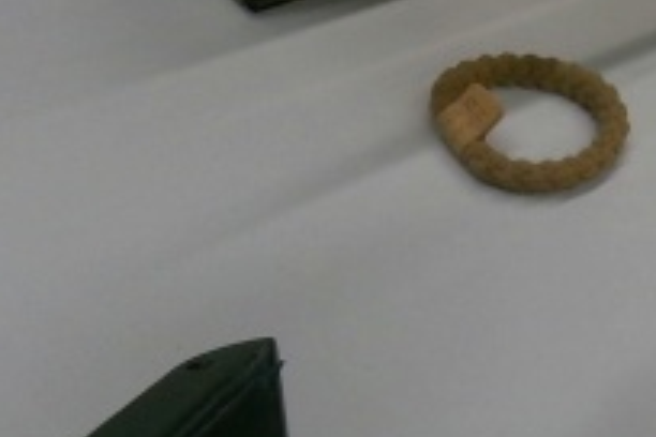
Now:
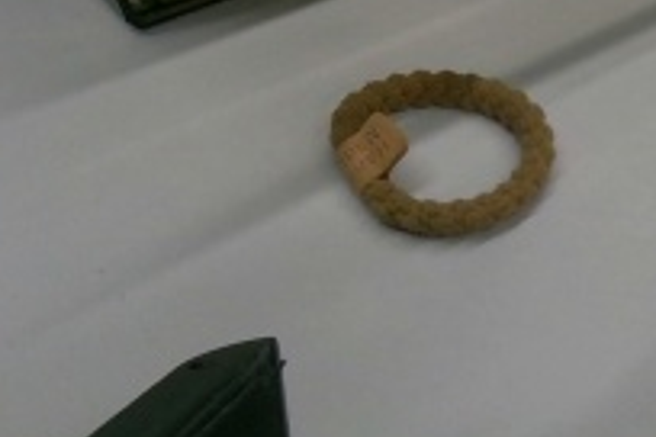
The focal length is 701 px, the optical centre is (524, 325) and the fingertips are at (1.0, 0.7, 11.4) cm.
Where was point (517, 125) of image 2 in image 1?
[594, 103]
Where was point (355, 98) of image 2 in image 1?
[451, 72]
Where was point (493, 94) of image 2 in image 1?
[573, 76]
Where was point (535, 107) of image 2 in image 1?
[611, 87]
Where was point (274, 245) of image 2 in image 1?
[382, 195]
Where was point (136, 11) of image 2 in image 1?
out of view
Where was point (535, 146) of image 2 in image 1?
[612, 120]
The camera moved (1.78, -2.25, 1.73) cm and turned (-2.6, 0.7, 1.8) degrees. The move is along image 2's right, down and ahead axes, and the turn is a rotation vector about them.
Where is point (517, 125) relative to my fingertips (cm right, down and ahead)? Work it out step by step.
Same point in image 1: (594, 103)
Lens distortion: small
Without the rotation = (594, 103) rotated by (2.6, -0.7, -1.8) degrees = (579, 66)
Shift in x = 579 - 517 = 62 px
Pixels from centre = 579 - 524 = 55 px
Depth = (focal length * move right - pixels from centre * move ahead) / shift = (701 * 1.78 - 55 * 1.73) / 62 = (1247.78 - 95.15) / 62 = 1152.63 / 62 = 18.6 cm
Right of the camera = (x - centre x) * depth / focal length = (517 - 524) * 18.6 / 701 = -0.2 cm
Down from the camera = (y - centre y) * depth / focal length = (125 - 325) * 18.6 / 701 = -5.3 cm
Offset = (right, down, depth) - fingertips = (-0.2, -5.3, 18.6) - (1.0, 0.7, 11.4) = (-1.2, -6.0, 7.2) cm
Between the fingers? no
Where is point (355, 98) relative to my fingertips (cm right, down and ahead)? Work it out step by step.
Same point in image 1: (451, 72)
Lens distortion: small
Without the rotation = (451, 72) rotated by (2.6, -0.7, -1.8) degrees = (432, 38)
Shift in x = 432 - 355 = 77 px
Pixels from centre = 432 - 524 = -92 px
Depth = (focal length * move right - pixels from centre * move ahead) / shift = (701 * 1.78 - (-92) * 1.73) / 77 = (1247.78 - (-159.16)) / 77 = 1406.94 / 77 = 18.3 cm
Right of the camera = (x - centre x) * depth / focal length = (355 - 524) * 18.3 / 701 = -4.4 cm
Down from the camera = (y - centre y) * depth / focal length = (98 - 325) * 18.3 / 701 = -5.9 cm
Offset = (right, down, depth) - fingertips = (-4.4, -5.9, 18.3) - (1.0, 0.7, 11.4) = (-5.4, -6.6, 6.9) cm
Between the fingers? no
